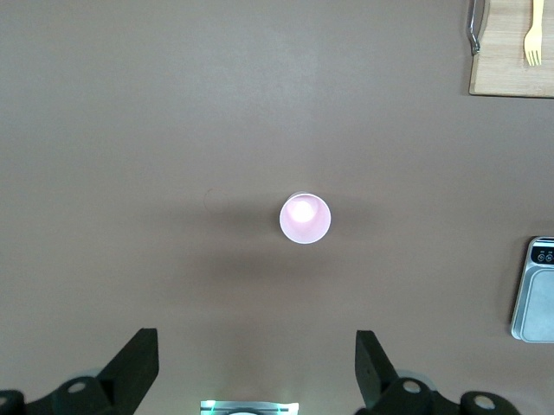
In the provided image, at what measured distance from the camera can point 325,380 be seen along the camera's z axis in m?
0.66

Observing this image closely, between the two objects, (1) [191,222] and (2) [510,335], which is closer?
(1) [191,222]

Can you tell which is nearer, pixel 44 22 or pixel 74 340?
pixel 44 22

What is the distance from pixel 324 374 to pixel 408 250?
0.30 m

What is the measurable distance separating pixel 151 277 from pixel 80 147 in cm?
25.0

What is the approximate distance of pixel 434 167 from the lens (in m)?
0.56

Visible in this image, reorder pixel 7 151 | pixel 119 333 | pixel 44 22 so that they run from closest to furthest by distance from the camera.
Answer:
pixel 44 22
pixel 7 151
pixel 119 333

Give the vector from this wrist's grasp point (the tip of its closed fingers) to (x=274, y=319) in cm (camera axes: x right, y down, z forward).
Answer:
(0.1, 14.0, 46.2)

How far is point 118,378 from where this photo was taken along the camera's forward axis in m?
0.12

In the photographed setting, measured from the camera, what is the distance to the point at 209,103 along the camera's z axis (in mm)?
532

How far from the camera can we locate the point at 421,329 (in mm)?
639

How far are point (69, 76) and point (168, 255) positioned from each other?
12.79 inches

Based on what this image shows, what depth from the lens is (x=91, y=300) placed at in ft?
2.00

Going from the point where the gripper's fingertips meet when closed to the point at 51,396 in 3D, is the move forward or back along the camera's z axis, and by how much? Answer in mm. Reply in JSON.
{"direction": "back", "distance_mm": 59}

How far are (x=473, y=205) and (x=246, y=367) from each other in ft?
1.69

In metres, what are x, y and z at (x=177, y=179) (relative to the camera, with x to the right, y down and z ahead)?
(-0.170, -0.053, 0.560)

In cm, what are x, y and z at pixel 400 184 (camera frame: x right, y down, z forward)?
(20.6, -4.5, 57.1)

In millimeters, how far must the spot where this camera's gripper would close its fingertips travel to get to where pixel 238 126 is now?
430

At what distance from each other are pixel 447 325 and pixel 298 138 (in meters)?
0.45

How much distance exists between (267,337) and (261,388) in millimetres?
117

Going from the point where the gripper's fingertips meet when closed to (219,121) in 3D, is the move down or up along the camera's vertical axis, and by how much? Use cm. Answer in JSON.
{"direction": "up", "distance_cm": 20.7}

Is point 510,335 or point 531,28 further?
point 510,335

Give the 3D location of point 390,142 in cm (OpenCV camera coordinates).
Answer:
(18.4, -11.4, 55.4)

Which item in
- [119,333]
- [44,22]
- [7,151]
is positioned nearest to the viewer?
[44,22]

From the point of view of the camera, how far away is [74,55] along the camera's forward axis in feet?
1.68

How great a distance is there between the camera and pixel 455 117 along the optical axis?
0.55 meters

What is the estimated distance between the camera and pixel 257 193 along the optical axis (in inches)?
22.40
